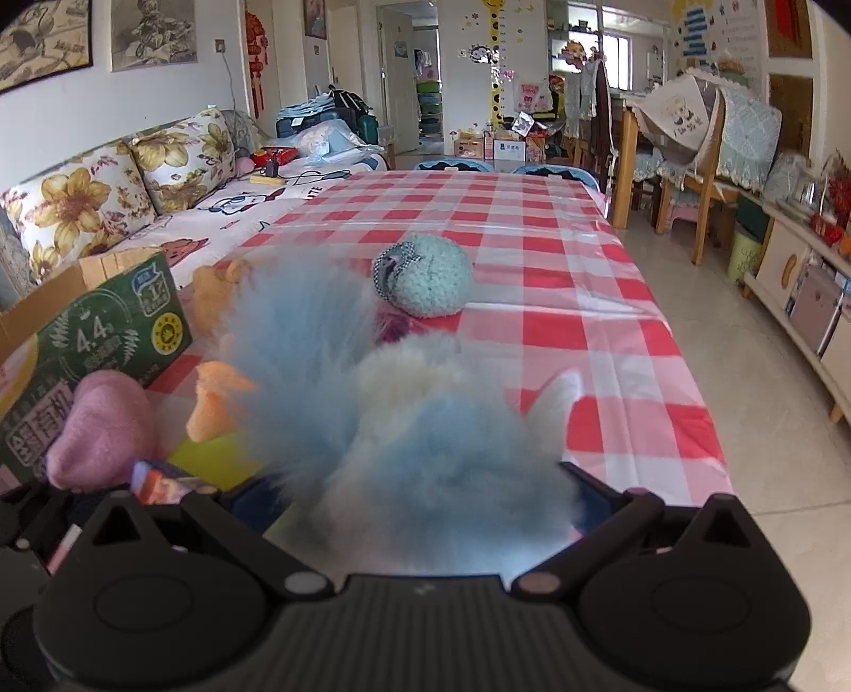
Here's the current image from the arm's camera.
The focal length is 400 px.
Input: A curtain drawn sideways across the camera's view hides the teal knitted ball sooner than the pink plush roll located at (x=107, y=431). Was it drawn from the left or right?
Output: right
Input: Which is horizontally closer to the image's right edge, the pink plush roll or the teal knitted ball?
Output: the teal knitted ball
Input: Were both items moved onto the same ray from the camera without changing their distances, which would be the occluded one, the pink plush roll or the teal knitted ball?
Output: the teal knitted ball
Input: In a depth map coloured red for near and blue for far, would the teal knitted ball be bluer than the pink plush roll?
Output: yes
